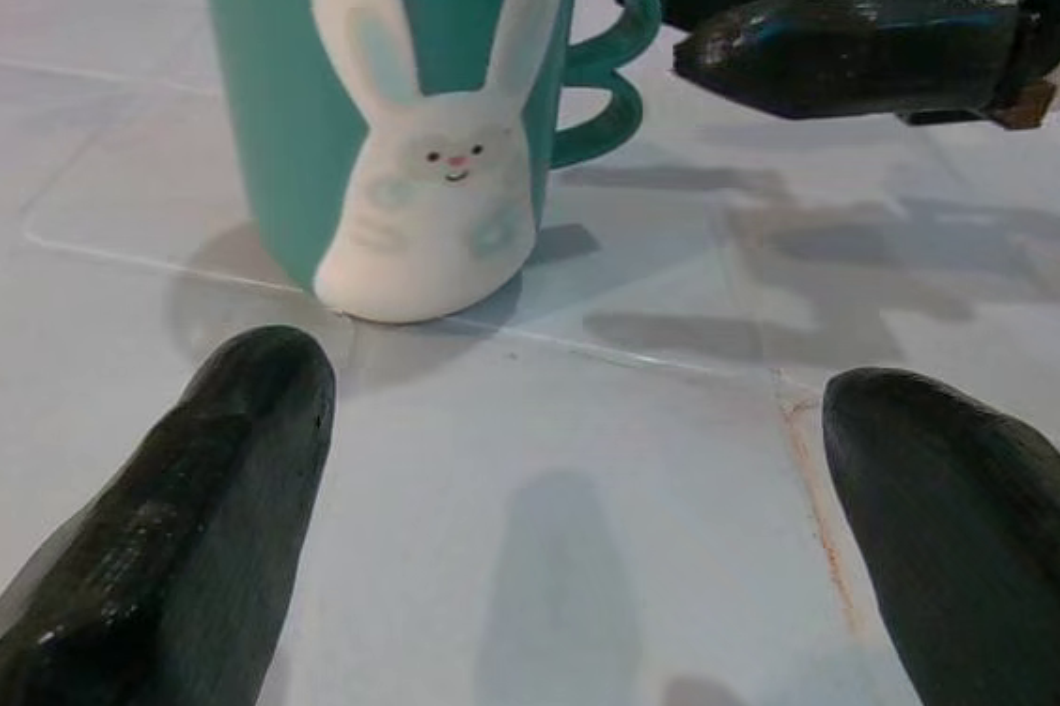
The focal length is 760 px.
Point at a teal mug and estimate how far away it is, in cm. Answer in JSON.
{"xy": [395, 19], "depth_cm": 13.6}
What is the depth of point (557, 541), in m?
0.15
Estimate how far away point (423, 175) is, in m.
0.16
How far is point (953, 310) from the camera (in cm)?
22.6
